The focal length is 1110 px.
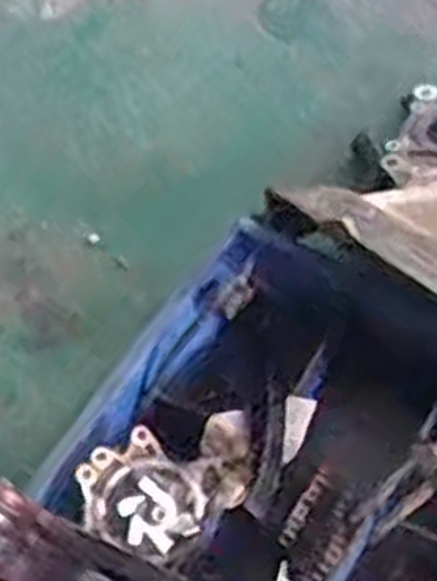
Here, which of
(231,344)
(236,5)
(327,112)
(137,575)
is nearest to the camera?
(137,575)

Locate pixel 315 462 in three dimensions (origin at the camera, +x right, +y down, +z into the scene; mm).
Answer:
(70, 125, 799)

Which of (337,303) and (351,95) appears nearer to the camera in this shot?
(337,303)

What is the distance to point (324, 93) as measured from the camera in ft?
3.48

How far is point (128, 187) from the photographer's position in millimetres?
1062

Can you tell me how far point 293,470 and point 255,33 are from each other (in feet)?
1.66

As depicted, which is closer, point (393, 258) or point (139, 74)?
point (393, 258)

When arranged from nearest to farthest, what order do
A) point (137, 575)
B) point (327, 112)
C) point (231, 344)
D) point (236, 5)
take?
point (137, 575), point (231, 344), point (327, 112), point (236, 5)

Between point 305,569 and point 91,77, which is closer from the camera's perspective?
point 305,569

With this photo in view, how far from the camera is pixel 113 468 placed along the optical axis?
0.79m

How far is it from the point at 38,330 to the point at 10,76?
0.891ft

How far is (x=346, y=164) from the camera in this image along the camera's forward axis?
1011mm

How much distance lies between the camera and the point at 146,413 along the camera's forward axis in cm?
85.5

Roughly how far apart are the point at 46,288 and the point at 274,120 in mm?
263

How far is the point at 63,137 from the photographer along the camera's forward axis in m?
1.09

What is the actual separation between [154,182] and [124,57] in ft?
0.48

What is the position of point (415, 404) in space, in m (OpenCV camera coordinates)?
(0.142, 0.081, 0.791)

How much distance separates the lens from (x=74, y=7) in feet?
3.89

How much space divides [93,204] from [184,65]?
0.17 m

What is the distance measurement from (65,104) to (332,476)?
501mm

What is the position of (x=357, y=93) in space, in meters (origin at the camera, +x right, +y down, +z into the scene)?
(0.130, -0.182, 1.060)

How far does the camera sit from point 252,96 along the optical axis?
1.08 meters

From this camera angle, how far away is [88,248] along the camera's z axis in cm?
104.4
